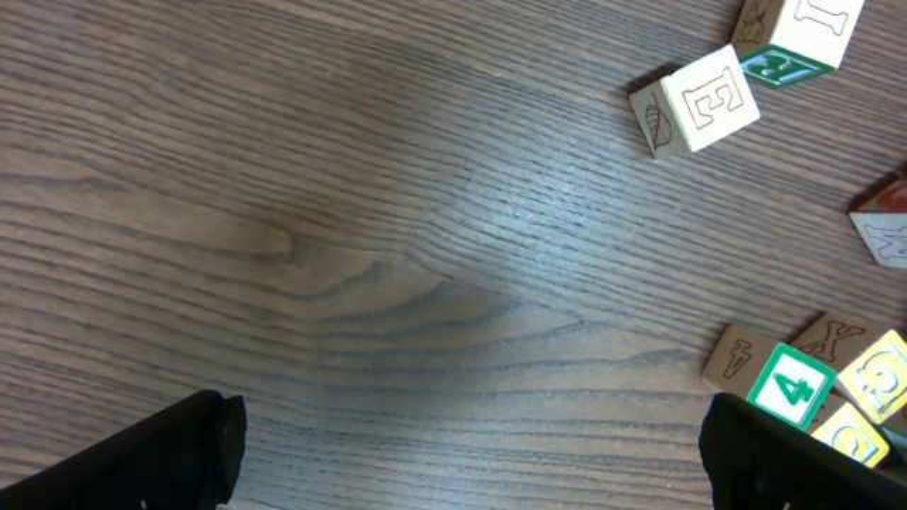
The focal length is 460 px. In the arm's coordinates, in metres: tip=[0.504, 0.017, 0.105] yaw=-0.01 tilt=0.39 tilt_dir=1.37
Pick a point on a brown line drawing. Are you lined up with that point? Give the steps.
Brown line drawing: pixel (656, 119)
Going straight down, the gripper lands at: (434, 315)
Gap right in the image ≈ 0.089 m
Gap up in the image ≈ 0.083 m
Image right, in the arm's axes = (cos(yaw), sin(yaw)) = (cos(-0.01), sin(-0.01)) = (1.000, -0.010)
Image up, in the arm's axes = (-sin(yaw), cos(yaw)) = (0.010, 1.000)
Move = gap right * image right + gap up * image up = 0.089 * (1.000, -0.010) + 0.083 * (0.010, 1.000) = (0.090, 0.082) m
Goal = tip + move = (0.504, 0.017) + (0.090, 0.082) = (0.594, 0.099) m
Distance to move = sqrt(0.090^2 + 0.082^2) = 0.122 m
Lined up (within 0.02 m)? 0.122 >= 0.02, so no
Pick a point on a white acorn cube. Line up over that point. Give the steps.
White acorn cube: pixel (695, 106)
Going straight down, the gripper lands at: (434, 315)
Gap right in the image ≈ 0.096 m
Gap up in the image ≈ 0.085 m
Image right, in the arm's axes = (cos(yaw), sin(yaw)) = (cos(-0.01), sin(-0.01)) = (1.000, -0.010)
Image up, in the arm's axes = (-sin(yaw), cos(yaw)) = (0.010, 1.000)
Move = gap right * image right + gap up * image up = 0.096 * (1.000, -0.010) + 0.085 * (0.010, 1.000) = (0.097, 0.084) m
Goal = tip + move = (0.504, 0.017) + (0.097, 0.084) = (0.601, 0.101) m
Distance to move = sqrt(0.097^2 + 0.084^2) = 0.128 m
Lined up before the move (within 0.02 m)? 0.128 >= 0.02, so no
